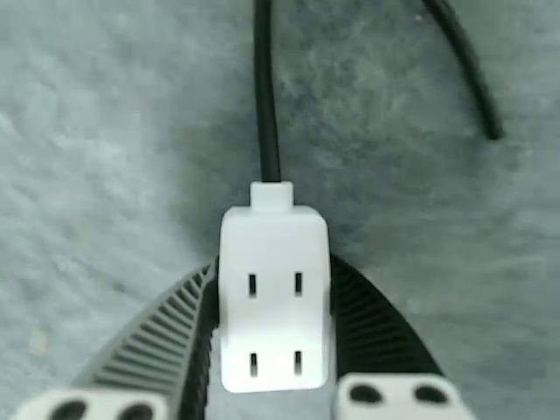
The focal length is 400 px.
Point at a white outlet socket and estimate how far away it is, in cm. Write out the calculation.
Position in the image: (273, 298)
Edge pixels: (274, 183), (274, 390)
Apparent size = 390 - 183 = 207 px
True size: about 5.3 cm
Depth = focal length * true size / apparent size = 400 * 5.3 / 207 = 10.2 cm
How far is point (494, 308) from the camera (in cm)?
12.1
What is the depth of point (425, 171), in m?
0.105
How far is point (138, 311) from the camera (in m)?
0.118
